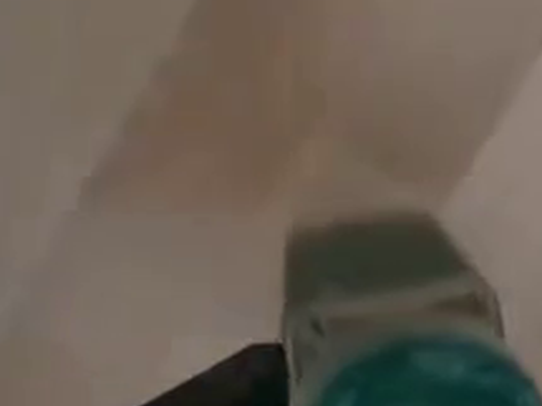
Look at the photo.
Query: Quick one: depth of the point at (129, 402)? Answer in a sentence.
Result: I'd say 9.9 inches.
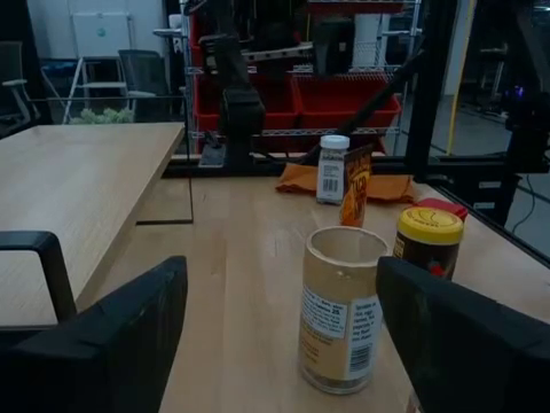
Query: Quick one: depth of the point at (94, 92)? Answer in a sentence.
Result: I'd say 179.9 inches.
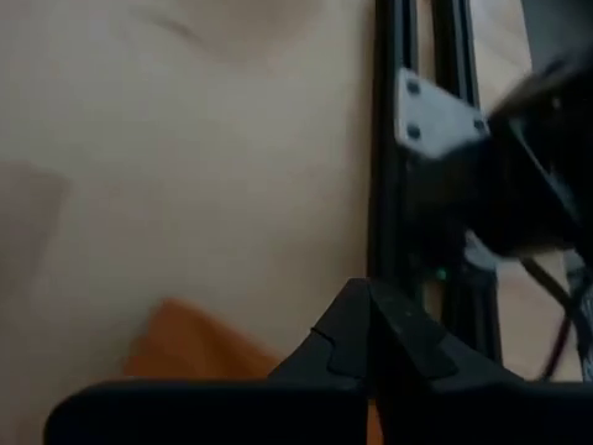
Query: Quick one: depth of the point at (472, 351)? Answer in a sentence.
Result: I'd say 2.5 inches.
